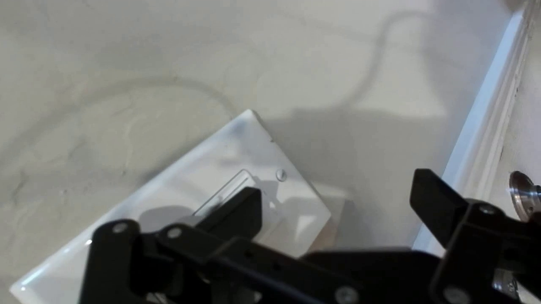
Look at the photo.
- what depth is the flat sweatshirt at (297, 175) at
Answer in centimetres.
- This image doesn't seem to have a flat sweatshirt in it.
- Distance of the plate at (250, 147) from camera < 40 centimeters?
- yes
